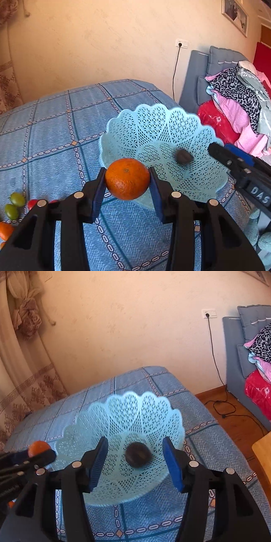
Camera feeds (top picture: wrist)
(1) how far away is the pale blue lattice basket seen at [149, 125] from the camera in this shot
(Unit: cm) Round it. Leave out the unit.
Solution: 27
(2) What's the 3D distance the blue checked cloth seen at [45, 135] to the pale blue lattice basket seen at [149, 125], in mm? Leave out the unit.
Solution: 245
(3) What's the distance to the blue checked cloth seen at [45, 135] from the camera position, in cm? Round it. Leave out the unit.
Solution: 25
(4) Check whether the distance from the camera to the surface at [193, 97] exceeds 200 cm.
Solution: No.
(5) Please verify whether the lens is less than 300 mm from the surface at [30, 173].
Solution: Yes.
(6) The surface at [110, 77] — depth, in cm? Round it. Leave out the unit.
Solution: 103
